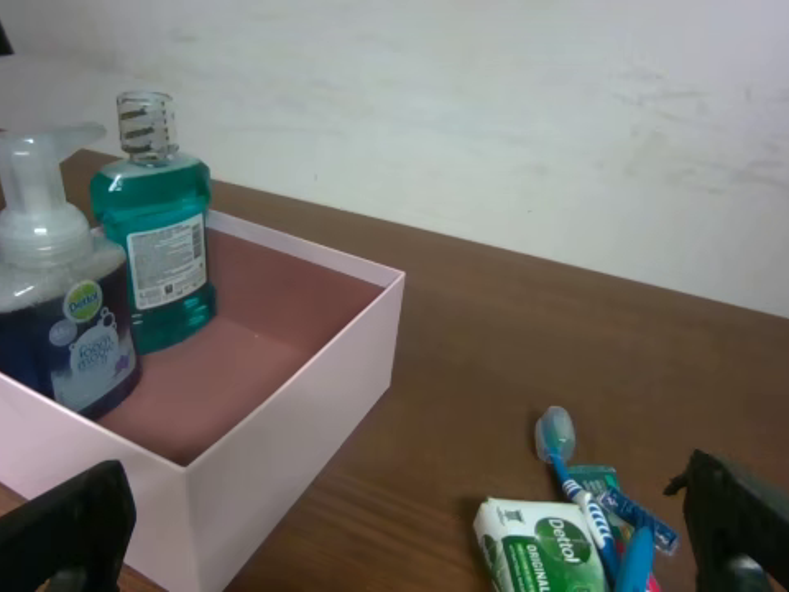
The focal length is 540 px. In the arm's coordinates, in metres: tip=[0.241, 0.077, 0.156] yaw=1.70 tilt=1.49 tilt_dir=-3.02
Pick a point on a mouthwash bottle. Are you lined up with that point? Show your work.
Mouthwash bottle: pixel (150, 189)
Spot straight below the gripper: below the picture
Error right in the picture ~ -0.143 m
Error up in the picture ~ 0.248 m
Picture right, in the arm's axes = (cos(yaw), sin(yaw)) = (cos(1.70), sin(1.70)) = (-0.129, 0.992)
Picture up, in the arm's axes = (-sin(yaw), cos(yaw)) = (-0.992, -0.129)
Move = error right * picture right + error up * picture up = -0.143 * (-0.129, 0.992) + 0.248 * (-0.992, -0.129) = (-0.228, -0.174) m
New position = tip + move = (0.241, 0.077) + (-0.228, -0.174) = (0.013, -0.097) m
Length of the move = sqrt((-0.228)**2 + (-0.174)**2) = 0.287 m
Lined up (within 0.02 m)? 0.287 >= 0.02, so no
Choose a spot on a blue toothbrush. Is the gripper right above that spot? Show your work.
Blue toothbrush: pixel (554, 433)
Spot straight below the gripper: below the picture
Error right in the picture ~ 0.119 m
Error up in the picture ~ 0.180 m
Picture right, in the arm's axes = (cos(yaw), sin(yaw)) = (cos(1.70), sin(1.70)) = (-0.129, 0.992)
Picture up, in the arm's axes = (-sin(yaw), cos(yaw)) = (-0.992, -0.129)
Move = error right * picture right + error up * picture up = 0.119 * (-0.129, 0.992) + 0.180 * (-0.992, -0.129) = (-0.194, 0.095) m
New position = tip + move = (0.241, 0.077) + (-0.194, 0.095) = (0.047, 0.172) m
Length of the move = sqrt((-0.194)**2 + 0.095**2) = 0.216 m
Lined up (within 0.02 m)? 0.216 >= 0.02, so no
